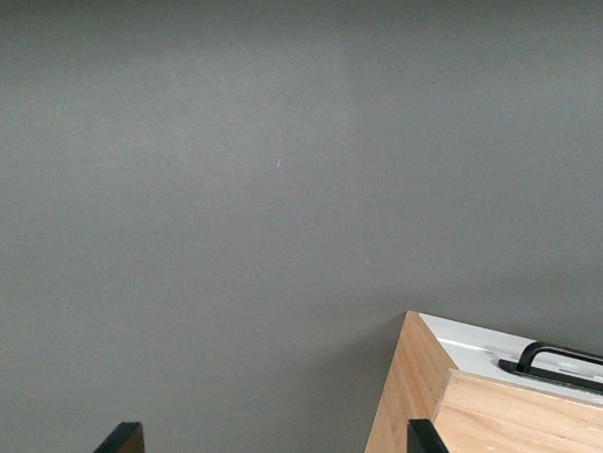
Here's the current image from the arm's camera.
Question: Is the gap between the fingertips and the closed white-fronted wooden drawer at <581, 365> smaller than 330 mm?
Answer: no

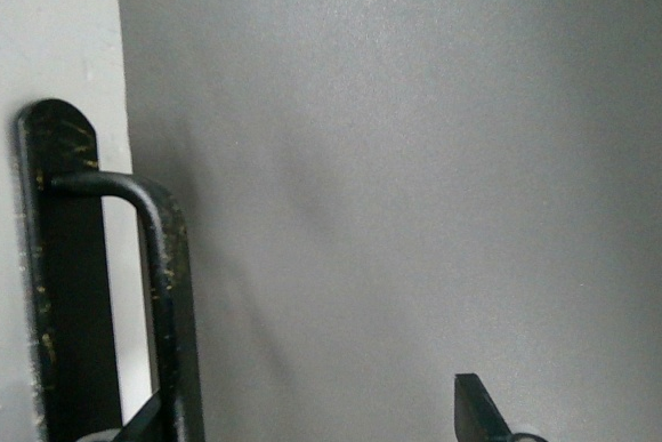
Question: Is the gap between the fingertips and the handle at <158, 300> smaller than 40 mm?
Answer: no

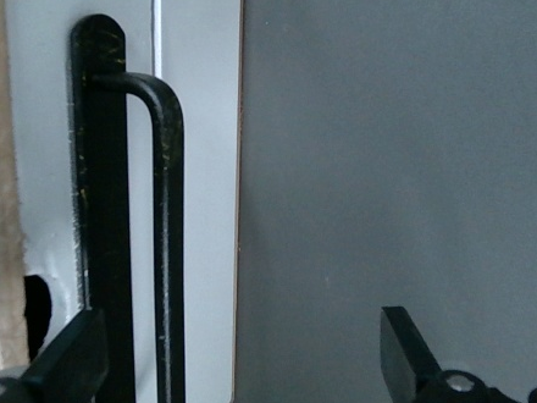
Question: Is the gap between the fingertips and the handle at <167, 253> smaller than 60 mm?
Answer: yes

